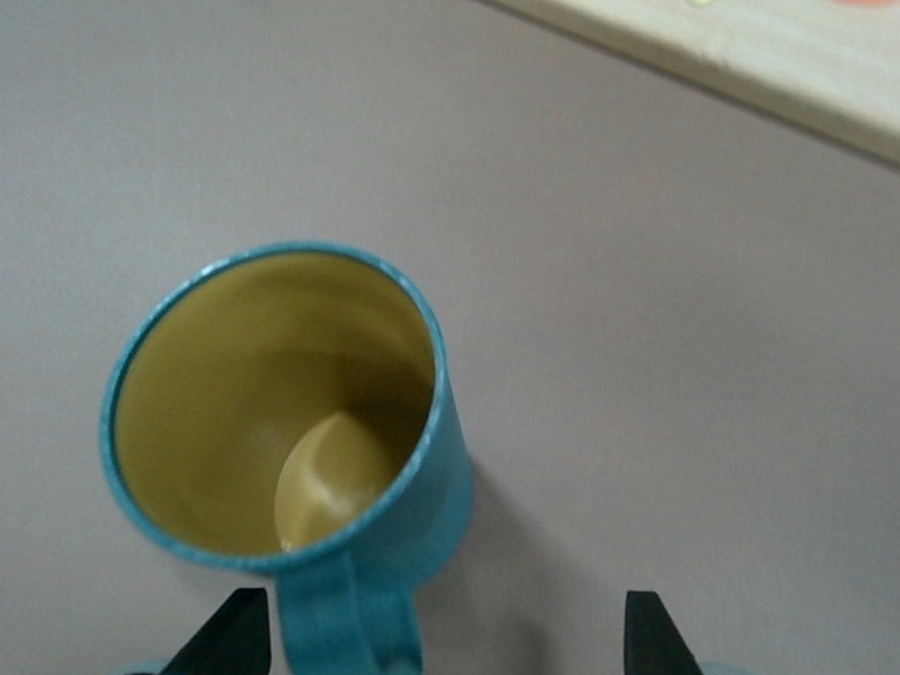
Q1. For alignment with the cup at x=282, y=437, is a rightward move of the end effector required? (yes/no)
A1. No

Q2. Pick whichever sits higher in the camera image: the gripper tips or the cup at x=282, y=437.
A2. The cup at x=282, y=437 is higher in the camera image.

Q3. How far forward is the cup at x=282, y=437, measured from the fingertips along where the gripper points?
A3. 0.039 m ahead.

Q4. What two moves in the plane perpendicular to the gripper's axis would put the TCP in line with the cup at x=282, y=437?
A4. Shift 0.055 m to the left and 0.044 m up.

